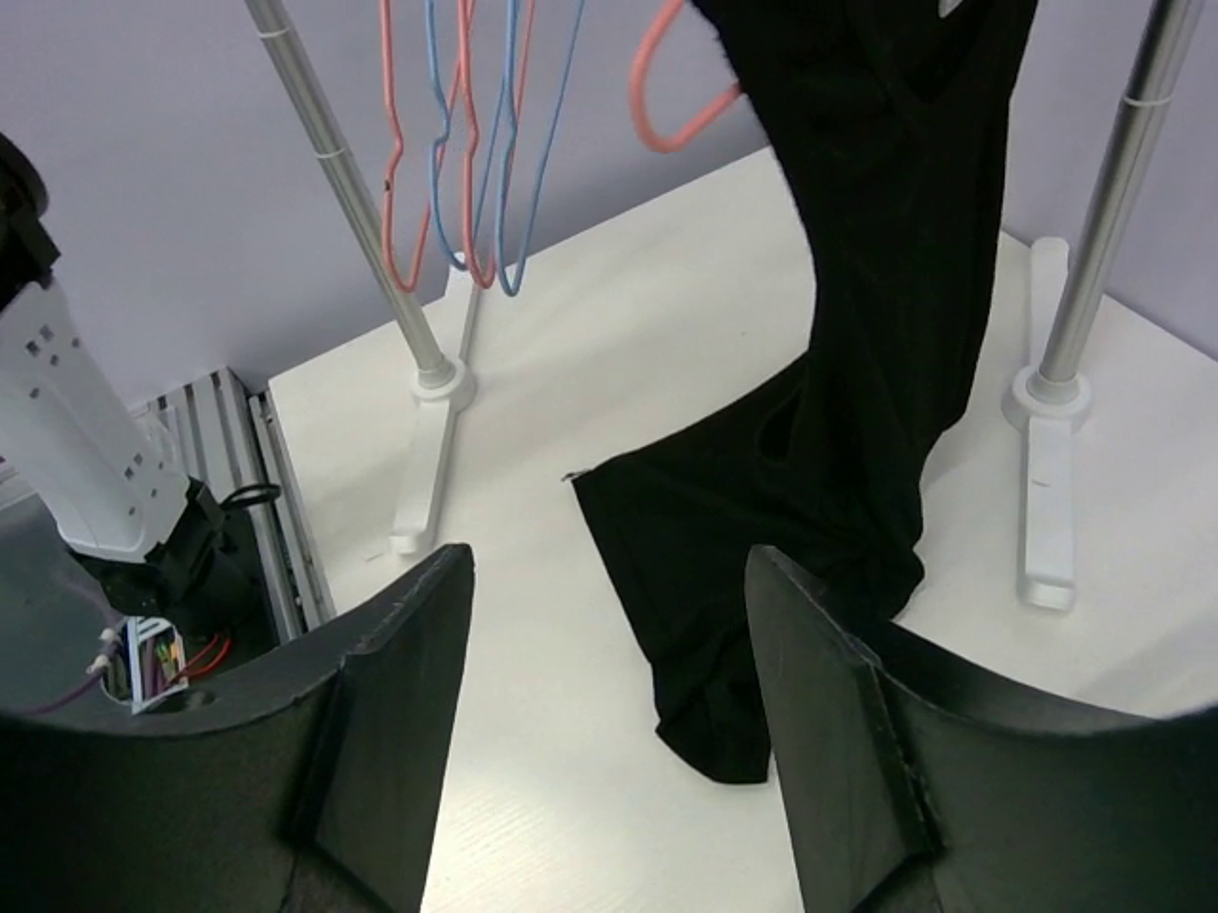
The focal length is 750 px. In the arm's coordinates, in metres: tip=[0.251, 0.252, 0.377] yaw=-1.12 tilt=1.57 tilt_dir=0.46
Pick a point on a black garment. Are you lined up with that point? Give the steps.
Black garment: at (878, 96)
Going straight down, the gripper lands at: (716, 898)
Error right in the image: about 0.101 m
Error up in the image: about 0.212 m
Image right, in the arm's axes = (cos(yaw), sin(yaw)) = (cos(-1.12), sin(-1.12)) = (0.436, -0.900)
Image up, in the arm's axes = (-sin(yaw), cos(yaw)) = (0.900, 0.436)
Move = error right * image right + error up * image up = 0.101 * (0.436, -0.900) + 0.212 * (0.900, 0.436) = (0.235, 0.002) m
Target = tip + move = (0.251, 0.252) + (0.235, 0.002) = (0.486, 0.254) m
Length of the move = sqrt(0.235^2 + 0.002^2) = 0.235 m
Lined up (within 0.02 m)? 0.235 >= 0.02, so no
